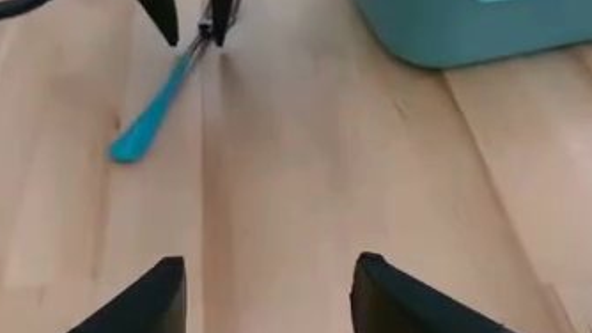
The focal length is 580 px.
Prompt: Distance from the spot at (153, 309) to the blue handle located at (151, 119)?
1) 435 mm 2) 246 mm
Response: 2

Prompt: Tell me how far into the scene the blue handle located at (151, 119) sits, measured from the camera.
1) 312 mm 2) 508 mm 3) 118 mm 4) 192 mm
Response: 1

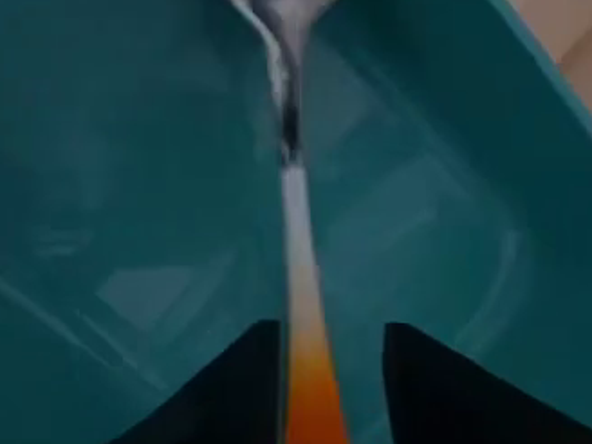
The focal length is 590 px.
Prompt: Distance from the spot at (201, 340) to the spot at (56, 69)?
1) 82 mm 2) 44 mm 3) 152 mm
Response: 1

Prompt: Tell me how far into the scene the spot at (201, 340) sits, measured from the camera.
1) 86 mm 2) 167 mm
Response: 2

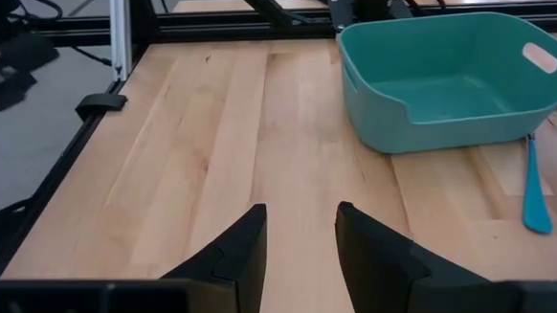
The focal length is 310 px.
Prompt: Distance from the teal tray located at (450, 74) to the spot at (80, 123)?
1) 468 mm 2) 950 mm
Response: 1

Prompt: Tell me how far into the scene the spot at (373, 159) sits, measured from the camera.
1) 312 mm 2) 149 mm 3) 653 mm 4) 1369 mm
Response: 1

